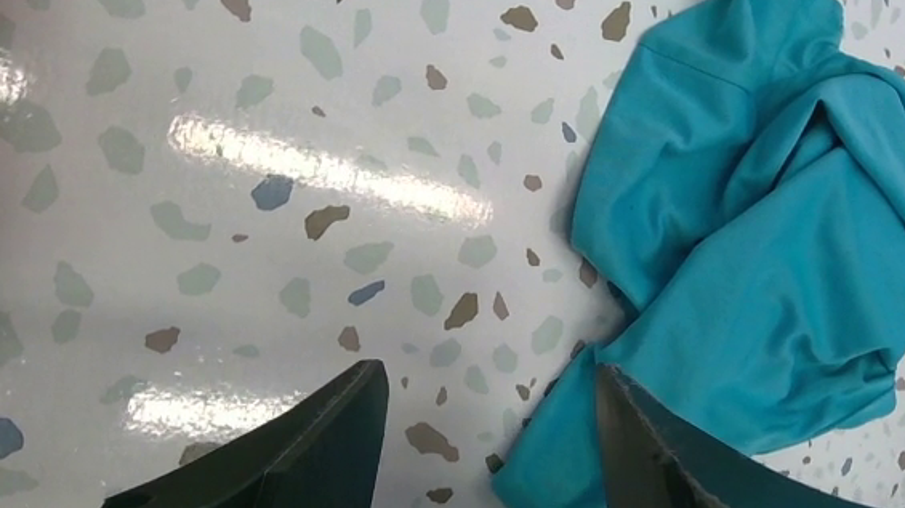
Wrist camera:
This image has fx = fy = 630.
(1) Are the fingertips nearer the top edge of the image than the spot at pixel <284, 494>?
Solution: Yes.
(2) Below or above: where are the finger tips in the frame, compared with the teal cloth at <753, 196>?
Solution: The finger tips appear below the teal cloth at <753, 196> in the frame.
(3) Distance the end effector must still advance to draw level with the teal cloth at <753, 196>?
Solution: It's 17.8 centimetres.
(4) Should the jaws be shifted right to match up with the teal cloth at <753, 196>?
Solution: yes
